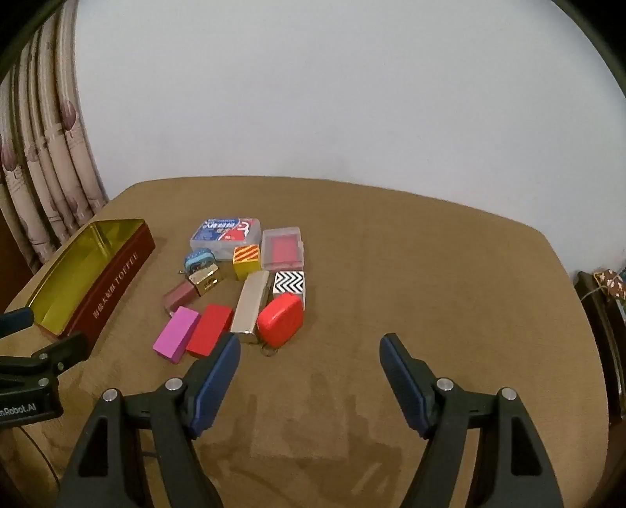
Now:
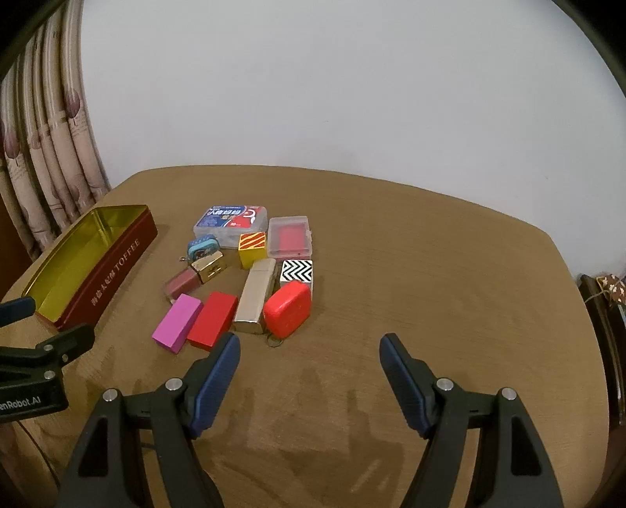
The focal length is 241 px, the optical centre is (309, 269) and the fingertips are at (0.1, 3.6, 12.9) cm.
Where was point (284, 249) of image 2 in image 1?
[277, 261]
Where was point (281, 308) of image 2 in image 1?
[275, 318]
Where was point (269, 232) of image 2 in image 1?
[262, 244]
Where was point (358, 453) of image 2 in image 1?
[357, 456]
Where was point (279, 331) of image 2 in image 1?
[273, 341]
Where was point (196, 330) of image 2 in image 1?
[194, 341]
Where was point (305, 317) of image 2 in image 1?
[298, 327]
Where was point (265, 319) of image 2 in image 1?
[260, 329]
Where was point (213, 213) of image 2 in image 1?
[208, 226]
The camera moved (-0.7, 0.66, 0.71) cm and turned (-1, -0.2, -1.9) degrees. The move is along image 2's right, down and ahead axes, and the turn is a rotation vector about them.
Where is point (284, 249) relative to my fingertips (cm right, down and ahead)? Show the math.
In image 1: (277, 261)
Lens distortion: small
Corrected for the turn = (277, 261) rotated by (1, 0.2, 1.9) degrees = (278, 256)
Disparity in y = 256 − 249 = 7 px, too small to triangulate
Depth by eye ≈ 27.7 cm
Right of the camera = (x − centre x) × depth / focal length = (284 − 309) × 27.7 / 241 = -2.9 cm
Down from the camera = (y − centre y) × depth / focal length = (249 − 269) × 27.7 / 241 = -2.3 cm
From the fingertips = (right, down, depth) − fingertips = (-2.9, -2.3, 27.7) − (0.1, 3.6, 12.9) = (-3.0, -5.9, 14.8) cm
Between the fingers? no
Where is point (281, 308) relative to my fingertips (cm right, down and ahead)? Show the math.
In image 1: (275, 318)
Lens distortion: small
Corrected for the turn = (275, 318) rotated by (1, 0.2, 1.9) degrees = (274, 312)
Disparity in x = 274 − 281 = -7 px, too small to triangulate
Depth by eye ≈ 19.3 cm
Right of the camera = (x − centre x) × depth / focal length = (281 − 309) × 19.3 / 241 = -2.2 cm
Down from the camera = (y − centre y) × depth / focal length = (308 − 269) × 19.3 / 241 = 3.1 cm
From the fingertips = (right, down, depth) − fingertips = (-2.2, 3.1, 19.3) − (0.1, 3.6, 12.9) = (-2.3, -0.5, 6.4) cm
Between the fingers? no
